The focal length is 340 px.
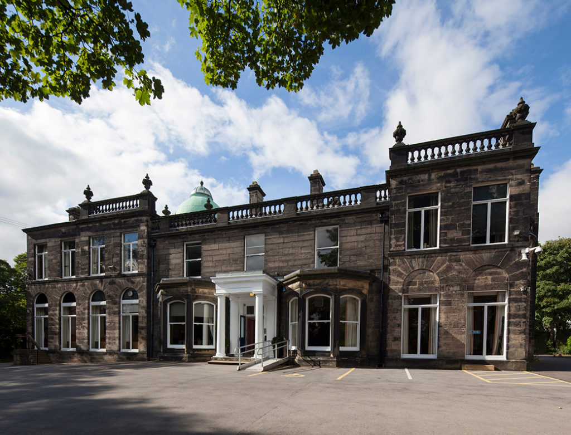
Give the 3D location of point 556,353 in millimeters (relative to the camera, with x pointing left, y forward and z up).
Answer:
(-22371, 28234, -11289)

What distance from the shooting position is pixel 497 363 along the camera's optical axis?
12492 mm

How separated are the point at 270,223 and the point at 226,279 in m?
3.50

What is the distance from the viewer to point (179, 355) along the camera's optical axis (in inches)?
668

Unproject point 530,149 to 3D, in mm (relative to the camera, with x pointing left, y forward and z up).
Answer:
(-9072, 12648, 2518)

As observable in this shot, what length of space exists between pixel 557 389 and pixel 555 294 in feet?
91.3

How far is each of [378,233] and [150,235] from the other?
42.0ft

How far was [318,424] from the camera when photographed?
5.78 metres

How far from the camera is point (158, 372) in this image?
42.0ft

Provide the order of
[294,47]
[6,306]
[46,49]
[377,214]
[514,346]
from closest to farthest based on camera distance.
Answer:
[46,49], [294,47], [514,346], [377,214], [6,306]

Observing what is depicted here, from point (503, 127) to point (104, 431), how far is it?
52.4 ft

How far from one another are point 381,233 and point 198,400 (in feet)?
33.1

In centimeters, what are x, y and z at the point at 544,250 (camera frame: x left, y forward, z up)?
(-2509, 3309, -324)

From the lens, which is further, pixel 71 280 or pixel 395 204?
pixel 71 280

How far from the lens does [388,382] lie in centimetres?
970

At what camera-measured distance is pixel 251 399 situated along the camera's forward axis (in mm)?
7746

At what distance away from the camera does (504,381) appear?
10.0 metres

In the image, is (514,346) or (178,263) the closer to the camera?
(514,346)

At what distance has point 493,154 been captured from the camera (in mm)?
12984

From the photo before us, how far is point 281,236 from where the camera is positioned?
55.4ft

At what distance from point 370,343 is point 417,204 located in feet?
20.4

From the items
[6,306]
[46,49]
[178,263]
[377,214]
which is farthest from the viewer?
[6,306]

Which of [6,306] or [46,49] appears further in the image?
[6,306]
